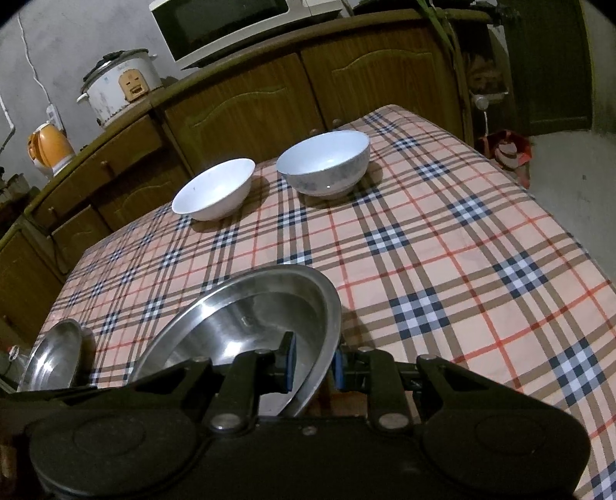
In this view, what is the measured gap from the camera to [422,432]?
0.160 ft

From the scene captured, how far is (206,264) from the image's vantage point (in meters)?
0.372

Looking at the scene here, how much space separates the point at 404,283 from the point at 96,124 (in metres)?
1.493

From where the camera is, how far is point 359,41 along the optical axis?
1.658ft

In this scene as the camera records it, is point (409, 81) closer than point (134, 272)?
No

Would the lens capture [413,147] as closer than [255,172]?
Yes

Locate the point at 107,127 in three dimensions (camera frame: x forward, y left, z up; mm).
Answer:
(721, 693, 490)

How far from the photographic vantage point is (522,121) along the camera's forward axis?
1096 millimetres

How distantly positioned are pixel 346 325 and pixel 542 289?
0.575 feet

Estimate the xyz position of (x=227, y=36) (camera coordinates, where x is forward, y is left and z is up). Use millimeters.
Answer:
(534, 208, 598)

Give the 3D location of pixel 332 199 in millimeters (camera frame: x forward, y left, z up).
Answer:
(386, -33, 97)

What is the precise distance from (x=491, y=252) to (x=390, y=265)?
100 millimetres

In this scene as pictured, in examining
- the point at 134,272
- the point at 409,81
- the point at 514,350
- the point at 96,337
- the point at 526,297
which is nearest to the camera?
the point at 514,350

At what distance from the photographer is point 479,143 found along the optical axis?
80.9 cm

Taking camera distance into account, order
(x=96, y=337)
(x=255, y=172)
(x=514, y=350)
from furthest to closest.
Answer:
(x=255, y=172) → (x=96, y=337) → (x=514, y=350)

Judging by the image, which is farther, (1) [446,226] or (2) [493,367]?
(1) [446,226]

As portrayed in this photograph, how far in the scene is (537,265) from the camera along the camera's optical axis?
19.5 cm

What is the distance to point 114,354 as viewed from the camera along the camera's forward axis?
0.306 m

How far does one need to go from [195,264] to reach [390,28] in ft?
2.188

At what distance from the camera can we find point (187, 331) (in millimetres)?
209

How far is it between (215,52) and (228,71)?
120 millimetres

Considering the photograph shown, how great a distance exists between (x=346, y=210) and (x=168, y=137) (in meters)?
0.584

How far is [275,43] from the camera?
1.645ft
